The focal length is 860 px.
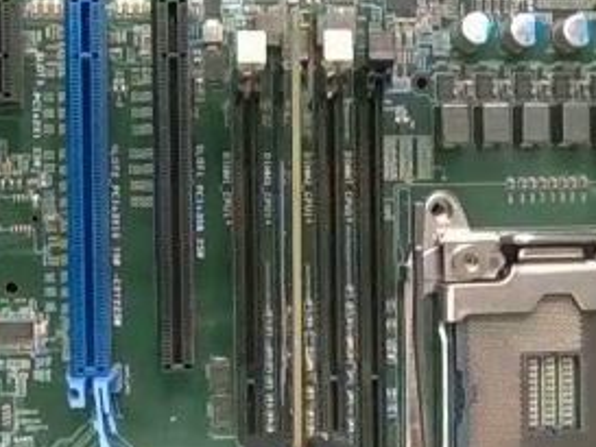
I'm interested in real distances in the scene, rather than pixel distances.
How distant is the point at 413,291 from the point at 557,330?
4.1 cm

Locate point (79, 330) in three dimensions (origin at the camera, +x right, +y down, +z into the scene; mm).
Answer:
(-51, 25, 201)

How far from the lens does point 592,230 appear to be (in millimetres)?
226

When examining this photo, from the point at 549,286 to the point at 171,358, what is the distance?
96mm

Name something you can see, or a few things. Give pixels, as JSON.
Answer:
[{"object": "ram", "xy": [295, 267]}]

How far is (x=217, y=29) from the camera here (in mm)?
210

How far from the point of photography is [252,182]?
21.3 cm

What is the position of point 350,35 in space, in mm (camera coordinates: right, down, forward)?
(12, -43, 196)

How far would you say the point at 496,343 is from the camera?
223 millimetres

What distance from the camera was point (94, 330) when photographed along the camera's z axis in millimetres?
202

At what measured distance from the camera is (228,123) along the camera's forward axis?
0.697 ft

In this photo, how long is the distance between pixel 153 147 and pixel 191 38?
0.094ft

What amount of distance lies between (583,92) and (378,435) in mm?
103

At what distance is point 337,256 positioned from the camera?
0.711 ft

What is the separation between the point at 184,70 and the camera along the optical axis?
20.5 cm
